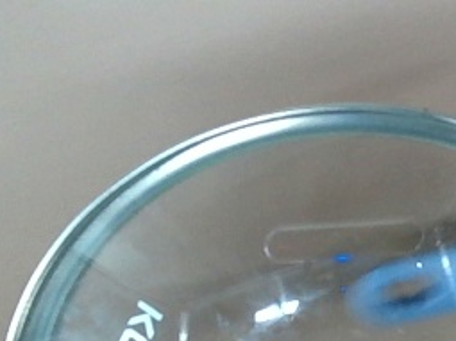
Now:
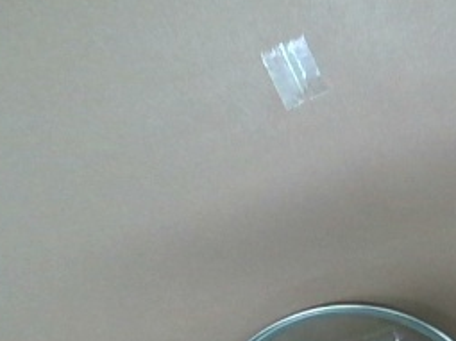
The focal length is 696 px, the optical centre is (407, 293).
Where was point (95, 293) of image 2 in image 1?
out of view
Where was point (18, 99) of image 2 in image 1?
out of view
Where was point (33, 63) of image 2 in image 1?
out of view
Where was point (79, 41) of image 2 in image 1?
out of view
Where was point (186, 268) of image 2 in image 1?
out of view
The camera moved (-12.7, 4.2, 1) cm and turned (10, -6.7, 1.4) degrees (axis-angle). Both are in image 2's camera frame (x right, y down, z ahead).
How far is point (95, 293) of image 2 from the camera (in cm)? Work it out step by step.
In image 1: out of view, so can't triangulate
Estimated depth ≈ 37.9 cm
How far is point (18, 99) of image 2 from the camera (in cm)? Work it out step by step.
In image 1: out of view, so can't triangulate
Estimated depth ≈ 35.0 cm
